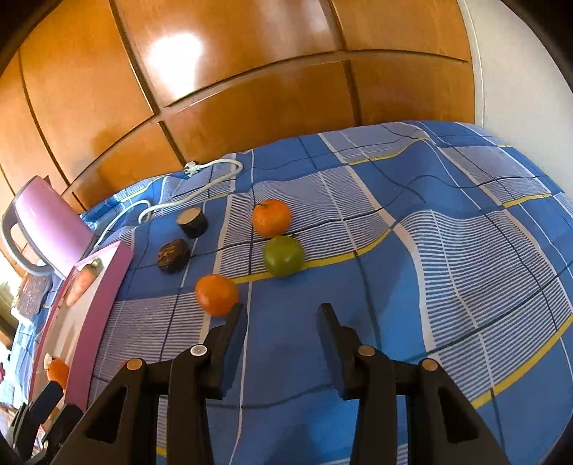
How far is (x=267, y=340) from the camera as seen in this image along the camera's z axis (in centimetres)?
14.7

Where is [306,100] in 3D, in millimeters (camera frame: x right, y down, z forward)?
(49, -297, 364)

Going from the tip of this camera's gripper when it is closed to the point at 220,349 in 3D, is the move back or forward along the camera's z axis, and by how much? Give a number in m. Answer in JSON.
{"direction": "back", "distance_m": 0.050}

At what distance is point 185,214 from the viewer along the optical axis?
0.267m

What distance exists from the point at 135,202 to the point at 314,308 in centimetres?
49.0

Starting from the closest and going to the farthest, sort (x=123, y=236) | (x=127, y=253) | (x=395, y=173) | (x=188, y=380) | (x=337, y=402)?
1. (x=188, y=380)
2. (x=337, y=402)
3. (x=395, y=173)
4. (x=127, y=253)
5. (x=123, y=236)

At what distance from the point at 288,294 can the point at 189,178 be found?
34.2 cm

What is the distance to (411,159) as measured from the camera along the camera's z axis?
0.768 ft

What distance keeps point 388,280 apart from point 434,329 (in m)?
0.048

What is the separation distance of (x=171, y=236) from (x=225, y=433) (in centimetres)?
25.3

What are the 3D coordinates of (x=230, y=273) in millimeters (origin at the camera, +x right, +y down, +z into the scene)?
(-49, 23, 206)

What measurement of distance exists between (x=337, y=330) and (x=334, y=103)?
441mm

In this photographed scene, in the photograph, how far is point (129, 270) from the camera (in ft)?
0.847

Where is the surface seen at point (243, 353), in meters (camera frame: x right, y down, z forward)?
(-0.027, 0.074, 0.144)

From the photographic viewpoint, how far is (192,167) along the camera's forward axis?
422mm

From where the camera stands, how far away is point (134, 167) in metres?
0.416

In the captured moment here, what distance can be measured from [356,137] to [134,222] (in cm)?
43.3

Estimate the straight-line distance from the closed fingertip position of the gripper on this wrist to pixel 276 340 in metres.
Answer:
0.032

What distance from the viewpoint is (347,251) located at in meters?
0.185

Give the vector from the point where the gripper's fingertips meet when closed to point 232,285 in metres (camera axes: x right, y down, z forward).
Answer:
(-0.039, -0.009, 0.038)

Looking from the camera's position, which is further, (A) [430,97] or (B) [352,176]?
(A) [430,97]

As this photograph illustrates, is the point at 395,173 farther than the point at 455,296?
Yes

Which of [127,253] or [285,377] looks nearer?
[285,377]

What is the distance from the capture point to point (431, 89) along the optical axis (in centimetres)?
31.9

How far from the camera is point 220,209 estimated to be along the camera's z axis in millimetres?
292

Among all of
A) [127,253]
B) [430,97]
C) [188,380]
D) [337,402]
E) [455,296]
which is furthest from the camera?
[430,97]

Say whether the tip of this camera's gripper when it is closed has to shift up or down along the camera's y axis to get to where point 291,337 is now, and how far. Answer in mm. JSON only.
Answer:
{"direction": "down", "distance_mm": 24}
